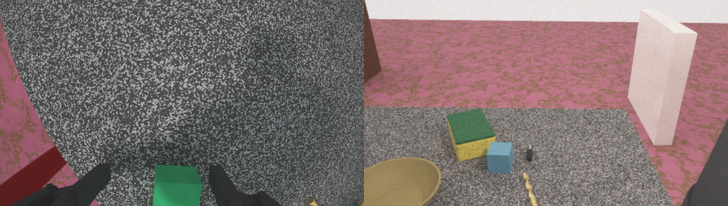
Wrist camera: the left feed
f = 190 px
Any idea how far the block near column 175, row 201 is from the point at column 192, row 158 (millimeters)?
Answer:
roughly 38 millimeters
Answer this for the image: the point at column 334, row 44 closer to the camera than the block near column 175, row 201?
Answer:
no
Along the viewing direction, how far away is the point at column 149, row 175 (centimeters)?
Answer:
roughly 14.7 centimeters
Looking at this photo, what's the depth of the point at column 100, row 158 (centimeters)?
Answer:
roughly 14.1 centimeters
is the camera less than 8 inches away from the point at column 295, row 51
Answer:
yes
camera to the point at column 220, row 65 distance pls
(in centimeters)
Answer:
roughly 14.3 centimeters
